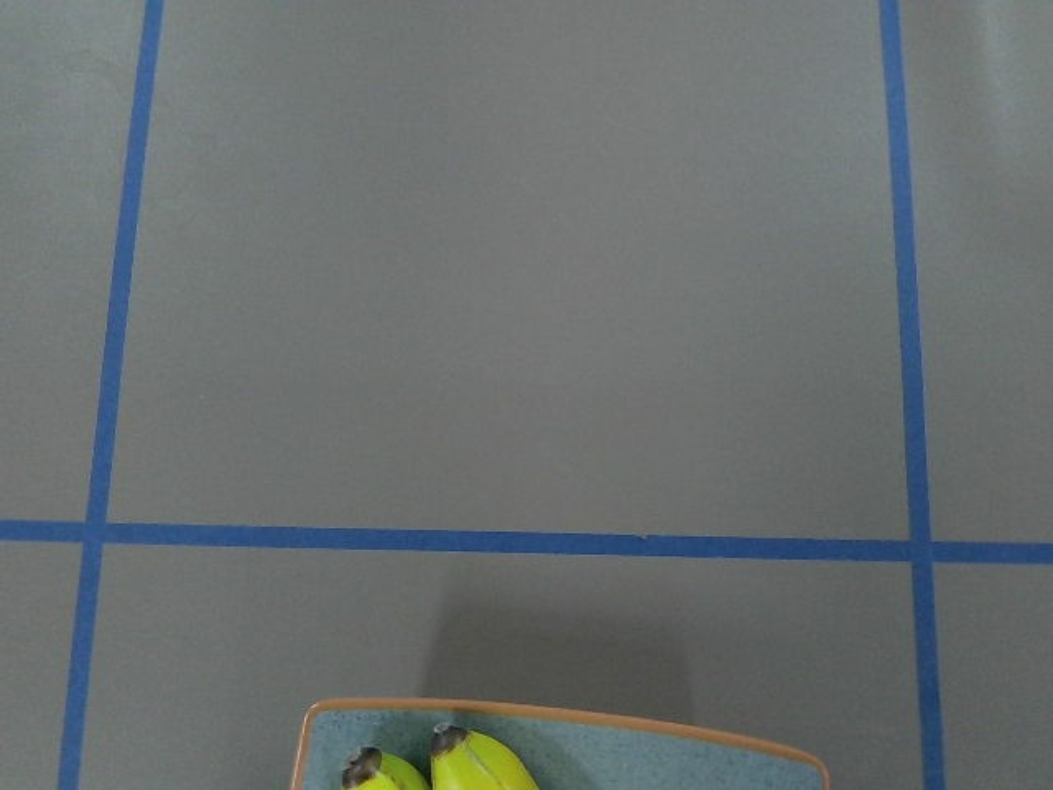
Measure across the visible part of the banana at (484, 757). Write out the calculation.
True span: about 3.5 cm
Opposite edges: (431, 757), (519, 757)
Span in the image = 519 - 431 = 88 px
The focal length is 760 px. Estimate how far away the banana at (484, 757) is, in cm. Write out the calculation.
Depth = focal length * true span / span in the image = 760 * 3.5 / 88 = 30.2 cm
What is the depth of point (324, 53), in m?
0.41
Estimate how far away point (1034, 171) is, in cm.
39.6
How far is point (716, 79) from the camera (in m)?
0.41
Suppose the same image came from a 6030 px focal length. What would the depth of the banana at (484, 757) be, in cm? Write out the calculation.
Depth = focal length * true span / span in the image = 6030 * 3.5 / 88 = 239.8 cm
